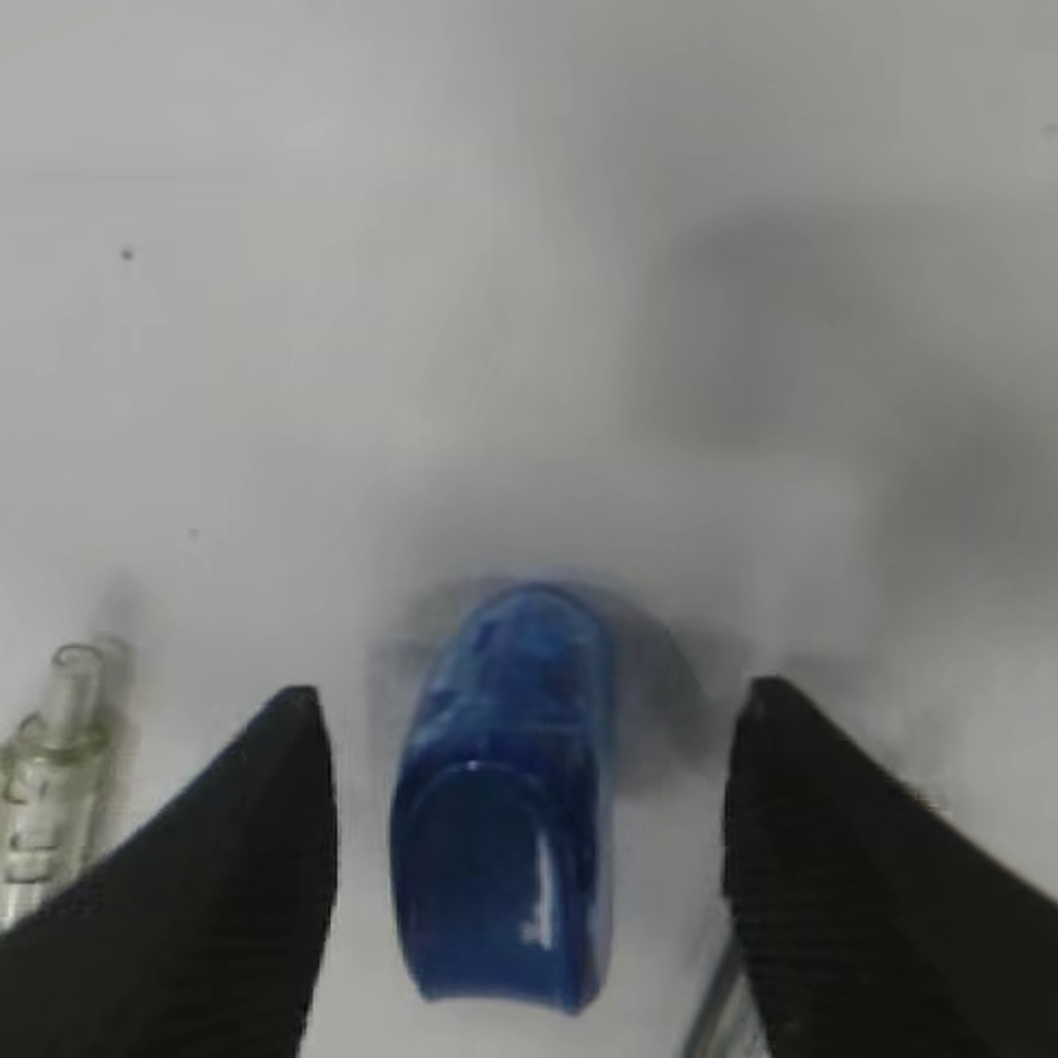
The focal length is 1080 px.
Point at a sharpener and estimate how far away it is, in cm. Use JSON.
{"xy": [503, 794], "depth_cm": 9.4}
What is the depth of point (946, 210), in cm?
10.7
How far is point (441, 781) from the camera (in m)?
0.094
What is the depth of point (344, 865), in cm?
14.0
